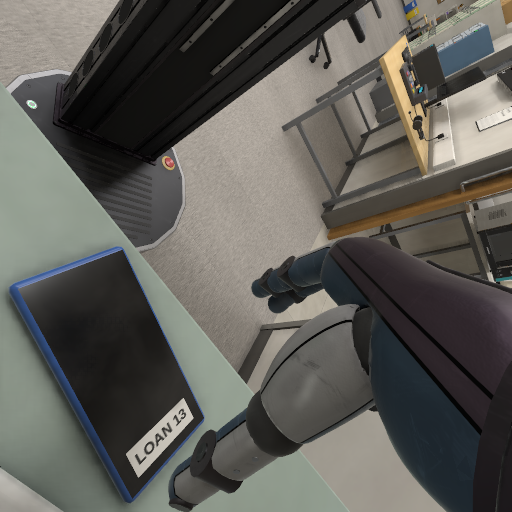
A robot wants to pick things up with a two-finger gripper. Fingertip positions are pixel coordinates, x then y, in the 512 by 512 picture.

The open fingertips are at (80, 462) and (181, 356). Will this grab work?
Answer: Yes

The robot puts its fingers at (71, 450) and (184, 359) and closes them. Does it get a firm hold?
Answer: Yes

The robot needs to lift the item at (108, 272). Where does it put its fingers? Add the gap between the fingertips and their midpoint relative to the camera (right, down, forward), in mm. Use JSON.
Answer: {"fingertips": [[50, 414], [170, 329]], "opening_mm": 90, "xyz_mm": [-91, 73, 208]}

